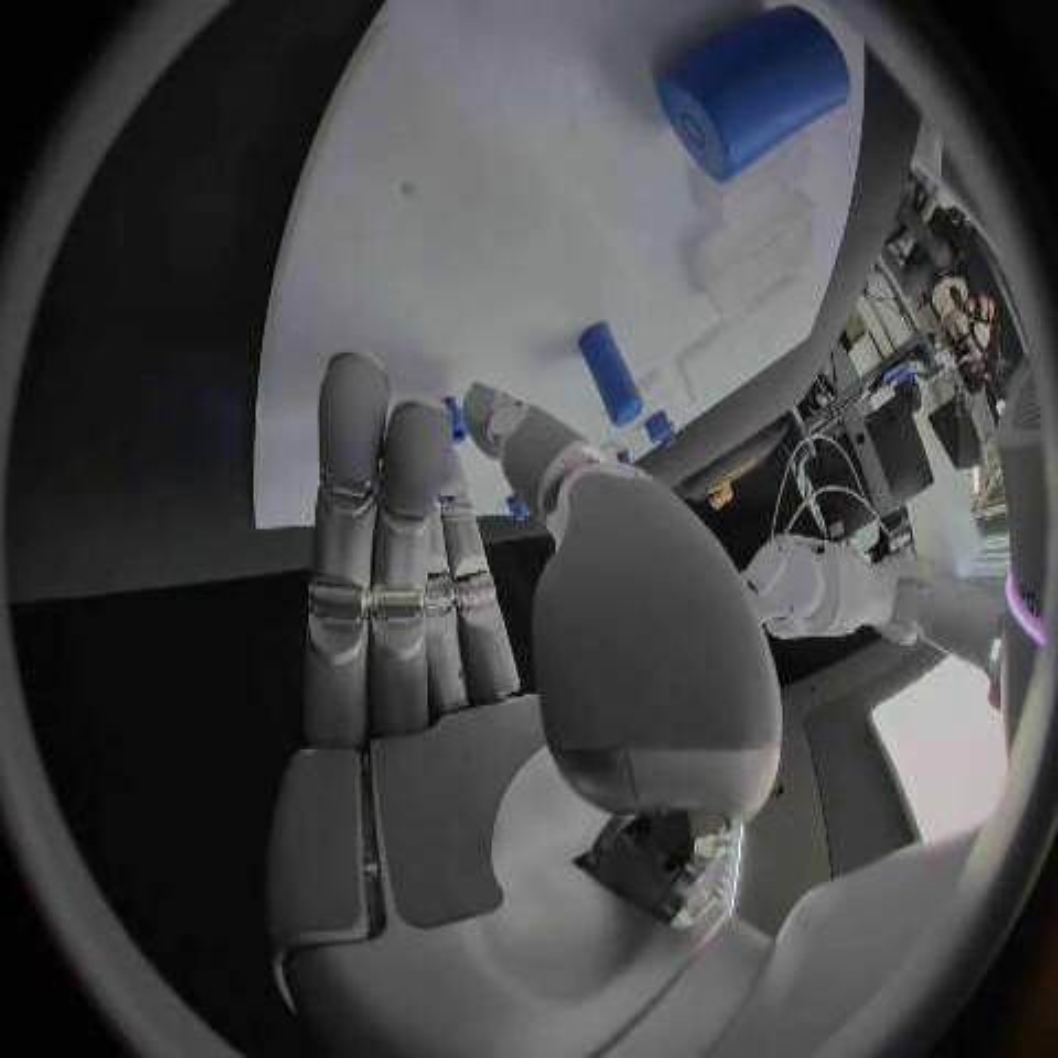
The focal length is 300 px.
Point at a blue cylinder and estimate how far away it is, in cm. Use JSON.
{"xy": [616, 384], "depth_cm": 11.9}
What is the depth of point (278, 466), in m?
0.118
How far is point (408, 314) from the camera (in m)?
0.090
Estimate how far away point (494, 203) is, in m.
0.069
